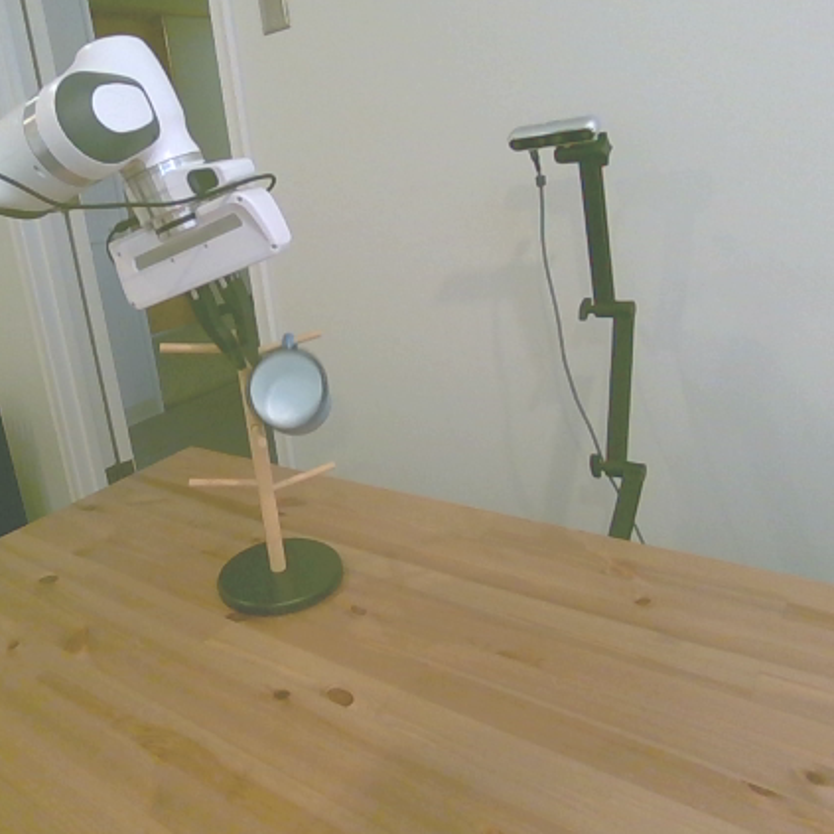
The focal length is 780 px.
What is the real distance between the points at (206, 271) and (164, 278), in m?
0.053
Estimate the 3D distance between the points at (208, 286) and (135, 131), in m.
0.182
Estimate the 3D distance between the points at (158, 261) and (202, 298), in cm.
6.0
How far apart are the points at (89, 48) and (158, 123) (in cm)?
9.8
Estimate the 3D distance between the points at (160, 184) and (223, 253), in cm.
9.0
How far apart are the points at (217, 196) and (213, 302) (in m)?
0.118
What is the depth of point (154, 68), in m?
0.762
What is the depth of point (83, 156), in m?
0.682
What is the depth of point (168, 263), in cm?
81.4
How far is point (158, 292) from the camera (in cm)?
83.1
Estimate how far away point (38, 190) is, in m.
0.727
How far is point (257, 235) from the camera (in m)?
0.762
